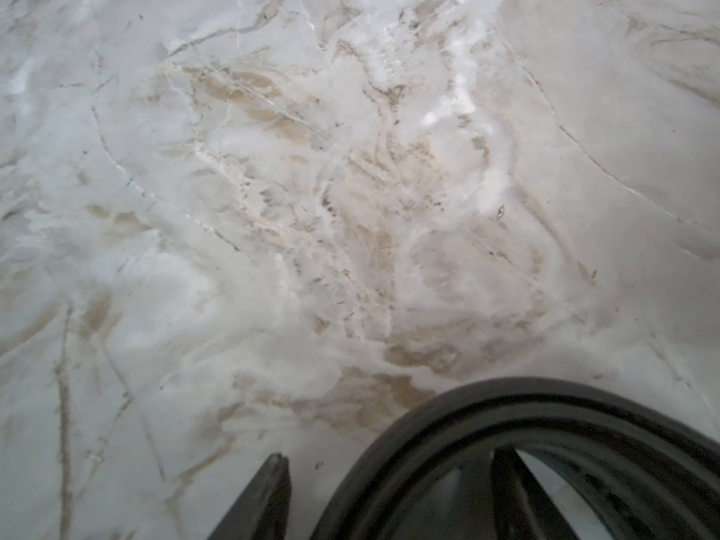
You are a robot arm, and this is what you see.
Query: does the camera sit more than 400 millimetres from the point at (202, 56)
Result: Nope
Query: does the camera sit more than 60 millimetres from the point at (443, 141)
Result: Yep
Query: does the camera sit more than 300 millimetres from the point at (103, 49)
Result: Nope
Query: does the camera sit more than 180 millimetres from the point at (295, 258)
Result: Nope
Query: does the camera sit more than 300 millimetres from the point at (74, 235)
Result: Nope
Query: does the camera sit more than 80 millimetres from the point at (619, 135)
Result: Yep
